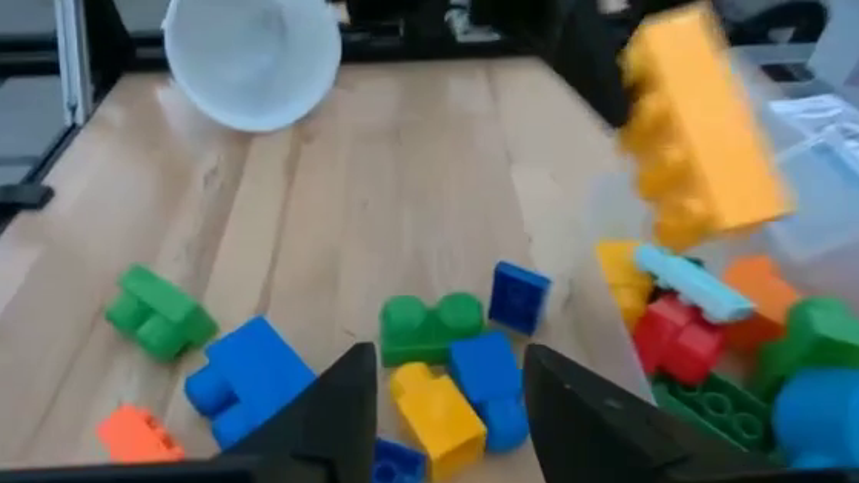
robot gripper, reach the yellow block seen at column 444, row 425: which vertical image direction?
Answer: down
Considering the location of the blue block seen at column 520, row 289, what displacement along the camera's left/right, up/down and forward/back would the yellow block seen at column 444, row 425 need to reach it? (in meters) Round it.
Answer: 0.05 m right; 0.07 m up; 0.05 m forward
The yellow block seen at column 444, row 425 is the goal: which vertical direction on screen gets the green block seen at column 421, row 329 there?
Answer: down
